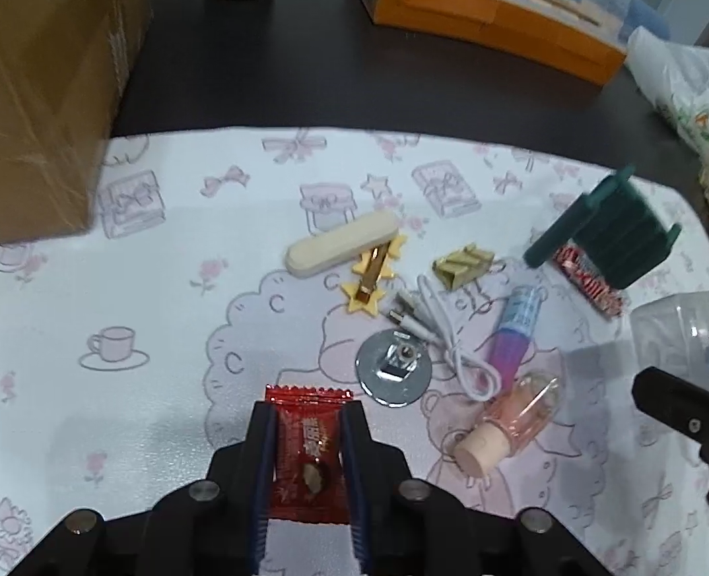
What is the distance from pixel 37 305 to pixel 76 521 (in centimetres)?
15.8

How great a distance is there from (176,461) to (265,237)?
120mm

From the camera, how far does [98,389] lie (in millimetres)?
154

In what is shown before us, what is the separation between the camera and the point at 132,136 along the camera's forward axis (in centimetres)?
22.2

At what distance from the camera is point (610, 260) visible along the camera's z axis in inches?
9.36

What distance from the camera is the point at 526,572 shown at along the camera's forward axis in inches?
2.15

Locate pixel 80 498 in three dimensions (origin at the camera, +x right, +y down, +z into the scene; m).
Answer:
(-0.118, 0.093, 0.130)

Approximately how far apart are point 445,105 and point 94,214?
0.265m

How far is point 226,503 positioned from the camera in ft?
0.234

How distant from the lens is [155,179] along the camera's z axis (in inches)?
8.27

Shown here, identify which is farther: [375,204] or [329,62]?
[329,62]

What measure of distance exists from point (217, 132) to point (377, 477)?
22.7 cm

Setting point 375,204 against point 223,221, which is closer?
point 223,221

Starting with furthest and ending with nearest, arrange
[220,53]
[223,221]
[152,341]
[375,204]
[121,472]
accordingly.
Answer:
[220,53] > [375,204] > [223,221] > [152,341] > [121,472]

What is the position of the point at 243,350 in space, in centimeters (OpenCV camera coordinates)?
(-5.0, 2.8, 17.9)

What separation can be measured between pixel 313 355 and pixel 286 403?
0.064 metres

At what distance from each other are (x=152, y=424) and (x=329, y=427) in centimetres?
9.0

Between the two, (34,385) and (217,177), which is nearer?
(34,385)

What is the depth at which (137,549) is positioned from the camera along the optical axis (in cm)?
5.8

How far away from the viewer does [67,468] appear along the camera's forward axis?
0.439ft

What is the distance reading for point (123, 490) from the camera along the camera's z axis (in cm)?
13.7

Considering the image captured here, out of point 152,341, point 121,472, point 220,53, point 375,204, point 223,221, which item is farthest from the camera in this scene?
point 220,53

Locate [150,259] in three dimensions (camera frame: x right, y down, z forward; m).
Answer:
(-0.104, -0.015, 0.188)
